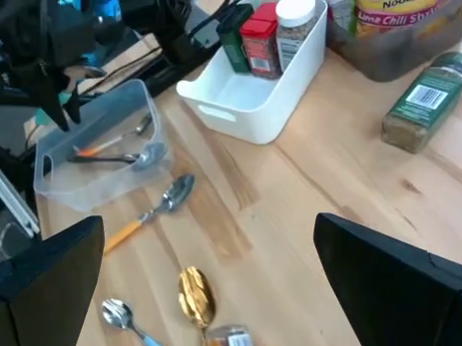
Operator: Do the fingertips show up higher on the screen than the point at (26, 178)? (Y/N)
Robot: N
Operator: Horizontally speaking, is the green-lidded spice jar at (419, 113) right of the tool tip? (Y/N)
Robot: Y
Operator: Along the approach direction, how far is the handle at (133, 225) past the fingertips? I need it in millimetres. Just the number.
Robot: 299
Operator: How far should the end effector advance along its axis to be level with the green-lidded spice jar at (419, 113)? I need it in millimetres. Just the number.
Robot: 235
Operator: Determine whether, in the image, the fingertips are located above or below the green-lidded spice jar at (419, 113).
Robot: below
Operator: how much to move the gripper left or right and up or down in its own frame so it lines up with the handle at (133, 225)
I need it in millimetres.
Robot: 83 to the left and 164 down
